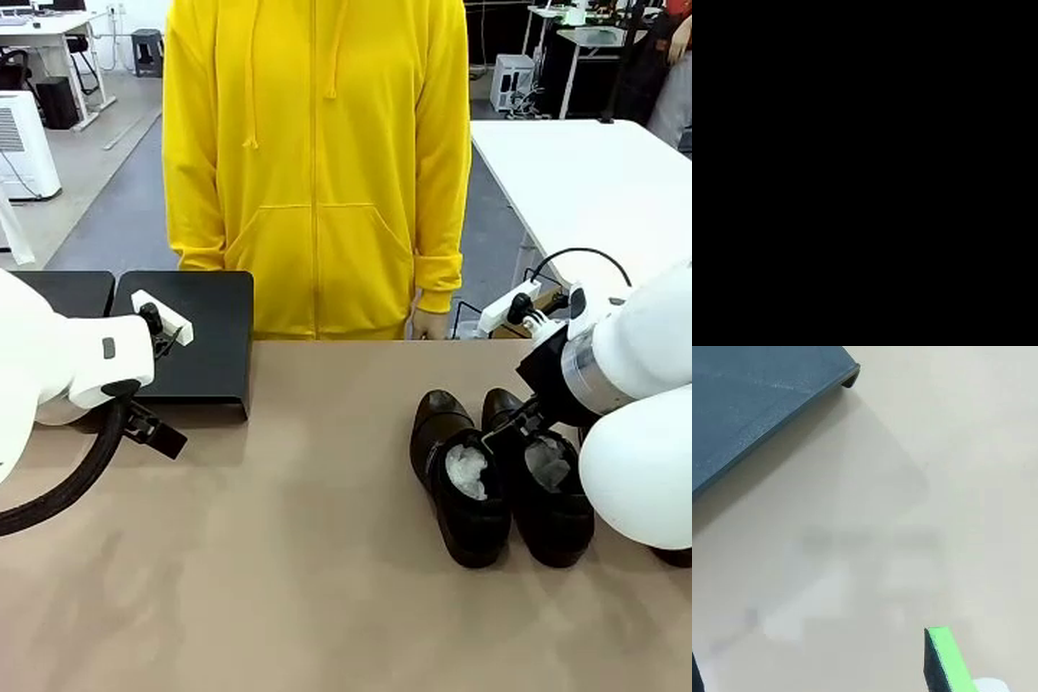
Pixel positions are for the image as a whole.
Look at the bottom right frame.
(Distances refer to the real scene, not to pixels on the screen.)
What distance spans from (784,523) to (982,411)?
0.145 meters

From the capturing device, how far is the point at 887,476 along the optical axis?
9.90 inches

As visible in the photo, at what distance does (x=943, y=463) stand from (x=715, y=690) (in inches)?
8.00

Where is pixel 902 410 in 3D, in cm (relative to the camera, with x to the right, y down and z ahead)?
(2.5, -6.9, 25.7)

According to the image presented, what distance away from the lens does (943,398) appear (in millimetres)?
257

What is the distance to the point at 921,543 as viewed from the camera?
0.246 metres

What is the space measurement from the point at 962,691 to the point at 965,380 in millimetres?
210

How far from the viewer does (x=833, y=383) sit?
0.642ft

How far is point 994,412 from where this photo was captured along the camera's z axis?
256mm

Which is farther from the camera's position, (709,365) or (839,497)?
(839,497)

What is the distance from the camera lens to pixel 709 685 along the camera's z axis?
237 mm

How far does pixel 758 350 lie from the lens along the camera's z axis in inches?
7.47

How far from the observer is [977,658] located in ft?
0.777

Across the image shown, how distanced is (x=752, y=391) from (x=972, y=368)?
0.150 meters

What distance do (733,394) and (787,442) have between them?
0.224ft

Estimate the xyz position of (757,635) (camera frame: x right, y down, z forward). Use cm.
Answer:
(-6.5, 7.2, 24.1)

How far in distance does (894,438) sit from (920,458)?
0.020 metres

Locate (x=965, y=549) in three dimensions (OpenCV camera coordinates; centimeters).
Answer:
(6.1, 1.8, 24.5)

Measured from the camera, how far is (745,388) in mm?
190

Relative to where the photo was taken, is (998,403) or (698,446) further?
(998,403)

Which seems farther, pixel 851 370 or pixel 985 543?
pixel 985 543
